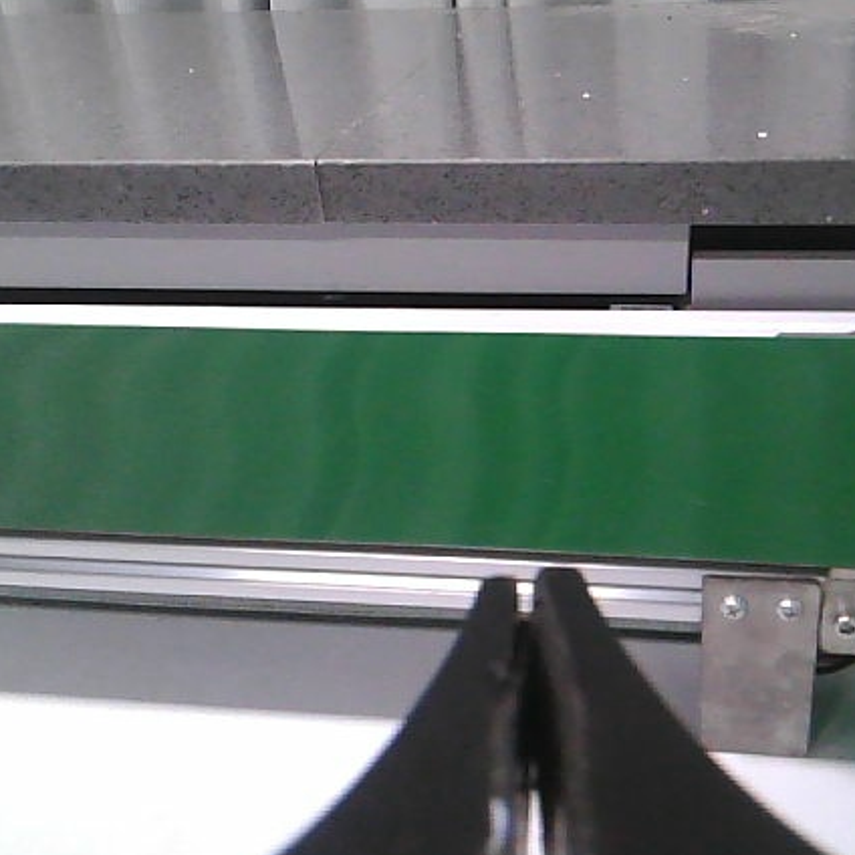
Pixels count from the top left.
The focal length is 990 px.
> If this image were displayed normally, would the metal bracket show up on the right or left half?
right
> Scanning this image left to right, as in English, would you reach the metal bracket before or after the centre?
after
